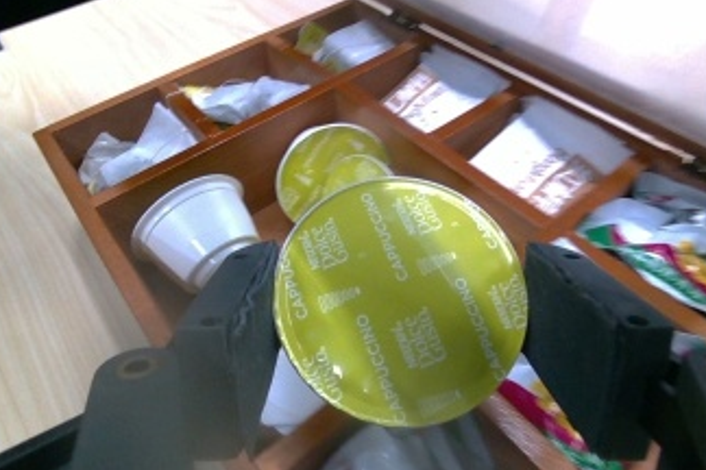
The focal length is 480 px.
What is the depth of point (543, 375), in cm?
8.9
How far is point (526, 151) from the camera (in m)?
0.20
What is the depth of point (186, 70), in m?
0.24
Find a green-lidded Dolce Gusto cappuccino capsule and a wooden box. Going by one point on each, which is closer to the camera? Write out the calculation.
Green-lidded Dolce Gusto cappuccino capsule: pixel (399, 303), depth ≈ 8.8 cm
Wooden box: pixel (238, 151), depth ≈ 21.2 cm
Comparison: 8.8 < 21.2
Closer: green-lidded Dolce Gusto cappuccino capsule
